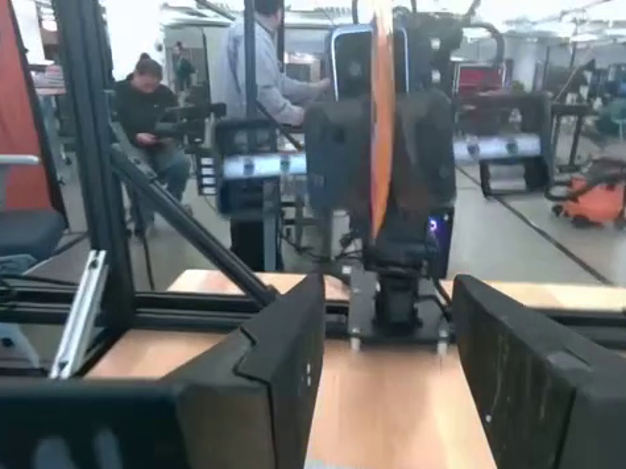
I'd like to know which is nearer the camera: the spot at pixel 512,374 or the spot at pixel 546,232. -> spot at pixel 512,374
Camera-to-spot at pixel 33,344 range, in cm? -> 52.7
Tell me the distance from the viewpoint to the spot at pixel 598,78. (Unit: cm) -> 372.5
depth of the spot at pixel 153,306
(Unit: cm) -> 59.2
